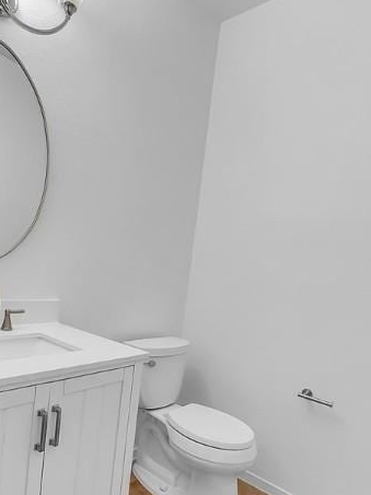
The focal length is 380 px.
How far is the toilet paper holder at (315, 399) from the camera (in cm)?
177.7
